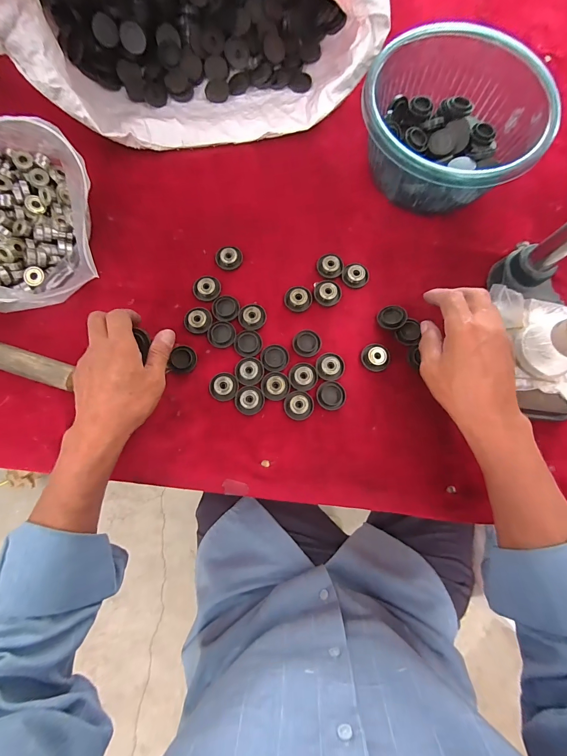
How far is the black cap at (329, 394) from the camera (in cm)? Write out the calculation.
Opposite edges: (316, 396), (345, 396)
Physical size ≈ 3.4 cm
Size in the image = 345 − 316 = 29 px
Focal length ≈ 320 px
Distance from the camera = focal length × physical size ÷ size in the image = 320 × 3.4 ÷ 29 = 37.5 cm
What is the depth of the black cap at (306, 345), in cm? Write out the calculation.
Opposite edges: (292, 344), (320, 344)
Physical size ≈ 3.4 cm
Size in the image = 320 − 292 = 28 px
Distance from the camera = focal length × physical size ÷ size in the image = 320 × 3.4 ÷ 28 = 38.9 cm
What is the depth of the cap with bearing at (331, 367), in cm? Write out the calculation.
Opposite edges: (315, 367), (344, 367)
Physical size ≈ 3.3 cm
Size in the image = 344 − 315 = 29 px
Distance from the camera = focal length × physical size ÷ size in the image = 320 × 3.3 ÷ 29 = 36.4 cm
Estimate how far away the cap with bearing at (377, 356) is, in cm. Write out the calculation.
Opposite edges: (360, 358), (390, 358)
Physical size ≈ 3.5 cm
Size in the image = 390 − 360 = 30 px
Distance from the camera = focal length × physical size ÷ size in the image = 320 × 3.5 ÷ 30 = 37.3 cm
